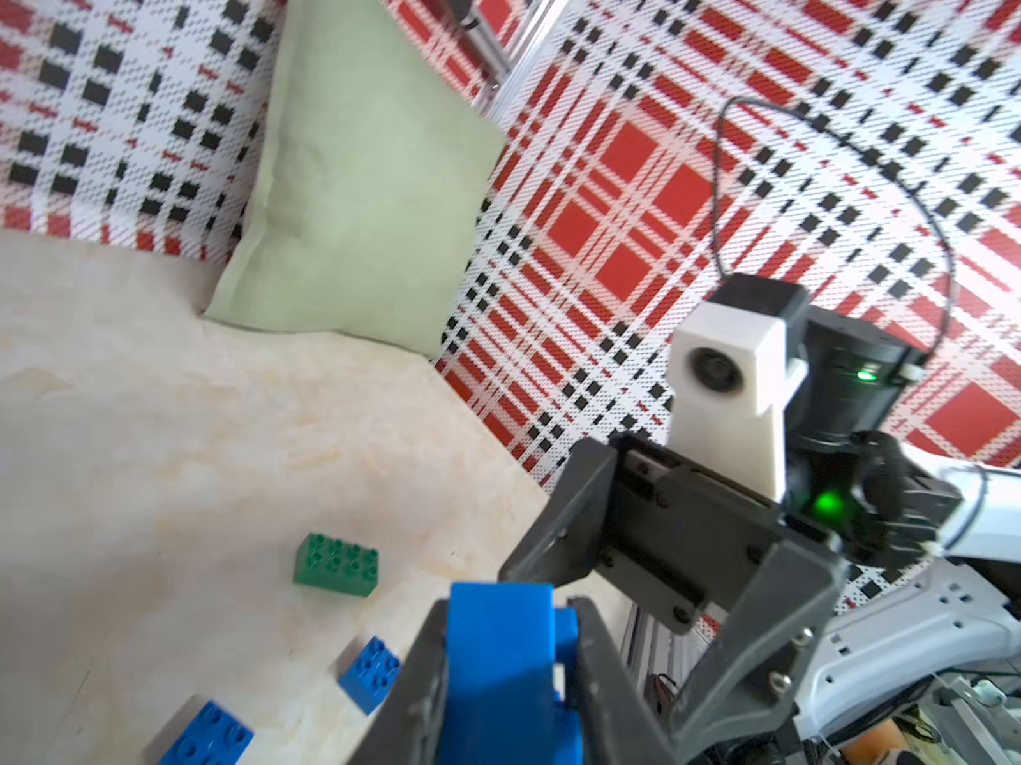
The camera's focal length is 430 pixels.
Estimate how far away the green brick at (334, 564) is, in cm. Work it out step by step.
Physical size ≈ 6.6 cm
Edge pixels: (296, 556), (377, 574)
Apparent size = sqrt((377 - 296)^2 + (574 - 556)^2) = 83 px
Depth = focal length * physical size / apparent size = 430 * 6.6 / 83 = 34.2 cm
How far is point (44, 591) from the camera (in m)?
0.24
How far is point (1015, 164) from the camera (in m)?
0.55
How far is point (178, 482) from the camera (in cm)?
33.5
